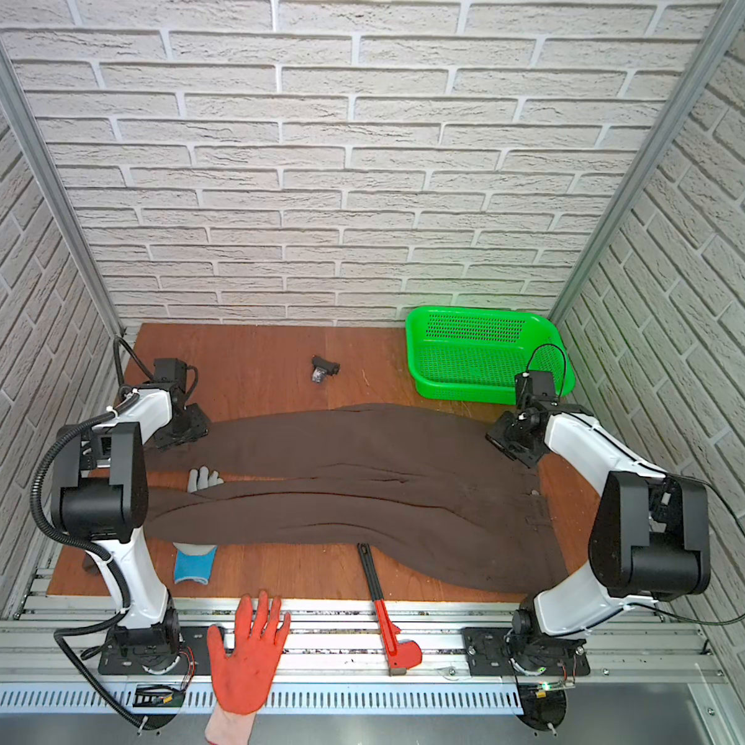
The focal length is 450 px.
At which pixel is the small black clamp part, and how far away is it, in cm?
(321, 368), 114.1 cm
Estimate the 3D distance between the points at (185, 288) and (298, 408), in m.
0.436
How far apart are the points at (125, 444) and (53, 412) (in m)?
0.567
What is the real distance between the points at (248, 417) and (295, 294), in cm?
36.0
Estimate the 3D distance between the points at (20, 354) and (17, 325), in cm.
5.6
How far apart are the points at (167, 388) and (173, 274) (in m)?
0.513
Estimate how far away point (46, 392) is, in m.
0.945
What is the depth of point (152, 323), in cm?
125.5
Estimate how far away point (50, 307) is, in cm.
95.7
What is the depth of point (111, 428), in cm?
55.5
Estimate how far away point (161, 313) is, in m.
1.235
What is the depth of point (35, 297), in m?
0.902
